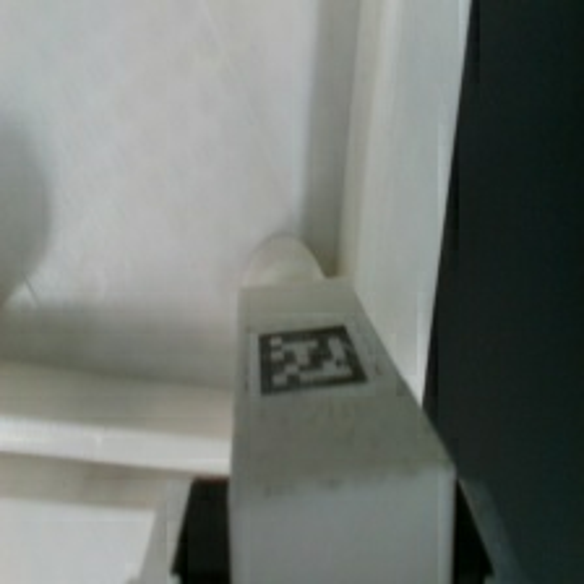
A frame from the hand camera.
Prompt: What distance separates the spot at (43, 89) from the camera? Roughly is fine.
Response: It's about 14cm away.

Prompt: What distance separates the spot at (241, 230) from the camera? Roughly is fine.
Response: It's about 15cm away.

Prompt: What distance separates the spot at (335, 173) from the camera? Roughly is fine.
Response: It's about 15cm away.

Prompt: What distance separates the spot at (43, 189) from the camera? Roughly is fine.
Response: It's about 14cm away.

